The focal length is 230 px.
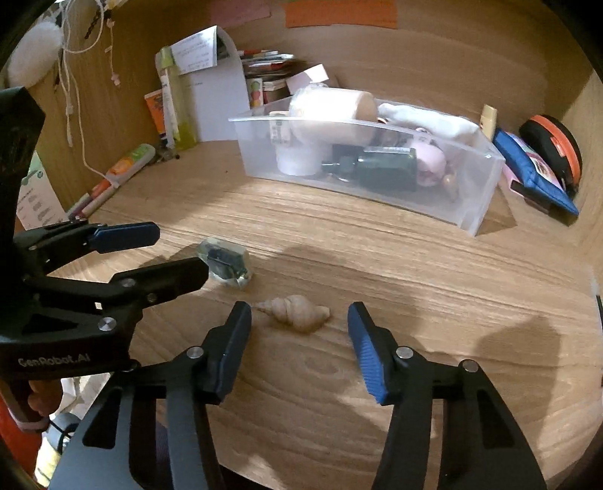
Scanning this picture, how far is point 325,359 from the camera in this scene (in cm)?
11.0

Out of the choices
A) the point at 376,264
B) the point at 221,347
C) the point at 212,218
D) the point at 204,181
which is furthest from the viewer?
the point at 204,181

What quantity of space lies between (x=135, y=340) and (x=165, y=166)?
31.4cm

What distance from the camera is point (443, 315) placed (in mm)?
119

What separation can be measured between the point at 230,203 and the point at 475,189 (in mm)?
221

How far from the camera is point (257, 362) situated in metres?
0.111

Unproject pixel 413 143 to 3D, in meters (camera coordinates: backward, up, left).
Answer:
(-0.146, 0.081, -0.087)

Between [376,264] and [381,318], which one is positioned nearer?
[381,318]

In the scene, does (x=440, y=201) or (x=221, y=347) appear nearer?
(x=221, y=347)

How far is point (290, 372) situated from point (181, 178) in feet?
0.924

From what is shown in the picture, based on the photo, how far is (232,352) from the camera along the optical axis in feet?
0.261

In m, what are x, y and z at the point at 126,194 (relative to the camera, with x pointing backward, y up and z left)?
(-0.274, 0.085, 0.258)

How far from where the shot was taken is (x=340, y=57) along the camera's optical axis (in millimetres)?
308

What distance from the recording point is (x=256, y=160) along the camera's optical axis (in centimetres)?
23.4

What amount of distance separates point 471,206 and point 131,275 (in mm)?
233

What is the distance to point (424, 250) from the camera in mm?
158

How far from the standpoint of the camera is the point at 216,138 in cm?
38.4

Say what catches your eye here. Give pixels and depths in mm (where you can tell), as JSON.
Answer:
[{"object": "blue pouch", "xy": [535, 173]}, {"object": "beige spiral seashell", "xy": [294, 313], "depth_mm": 120}, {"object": "orange-black case", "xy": [554, 150]}]
